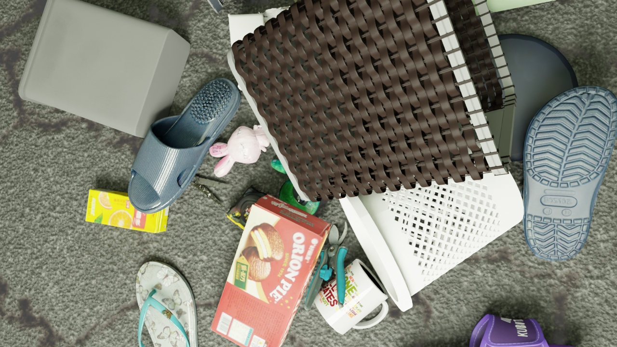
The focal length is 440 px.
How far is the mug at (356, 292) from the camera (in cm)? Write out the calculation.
Edges: (327, 322), (378, 278)
Real size parallel to the image plane ~ 10.5 cm
Size in pixels = sqrt((378 - 327)**2 + (322 - 278)**2) = 67 px
Depth = focal length * real size / size in pixels = 440 * 10.5 / 67 = 69.0 cm
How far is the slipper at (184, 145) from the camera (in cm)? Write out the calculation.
Edges: (222, 77), (137, 209)
Real size parallel to the image plane ~ 25.6 cm
Size in pixels = sqrt((222 - 137)**2 + (209 - 77)**2) = 157 px
Depth = focal length * real size / size in pixels = 440 * 25.6 / 157 = 71.7 cm
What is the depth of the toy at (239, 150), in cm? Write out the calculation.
Edges: (214, 168), (269, 144)
Real size parallel to the image plane ~ 10.1 cm
Size in pixels = sqrt((269 - 214)**2 + (168 - 144)**2) = 60 px
Depth = focal length * real size / size in pixels = 440 * 10.1 / 60 = 74.1 cm
